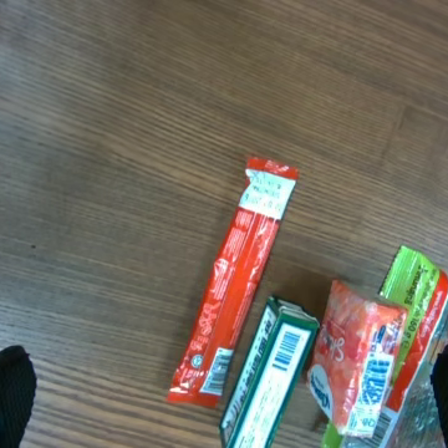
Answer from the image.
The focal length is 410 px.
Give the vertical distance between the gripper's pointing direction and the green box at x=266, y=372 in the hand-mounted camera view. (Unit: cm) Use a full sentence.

In the wrist view, the vertical jog that puts the tool tip in line with the green box at x=266, y=372 is 10.0 centimetres down.

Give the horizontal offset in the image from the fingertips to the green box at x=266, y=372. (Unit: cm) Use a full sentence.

In the left-right direction, the green box at x=266, y=372 is displaced from the claw by 1.7 centimetres to the right.

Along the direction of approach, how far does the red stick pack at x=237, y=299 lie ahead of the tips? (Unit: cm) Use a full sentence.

Moving straight along its axis, the tool tip reaches the level of the red stick pack at x=237, y=299 after 12.7 centimetres.

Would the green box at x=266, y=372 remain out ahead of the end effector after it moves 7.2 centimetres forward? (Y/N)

Y

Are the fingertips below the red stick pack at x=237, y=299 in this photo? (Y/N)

Y.

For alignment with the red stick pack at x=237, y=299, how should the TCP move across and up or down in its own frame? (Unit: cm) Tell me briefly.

Go 0.1 centimetres to the right and 7.4 centimetres down.

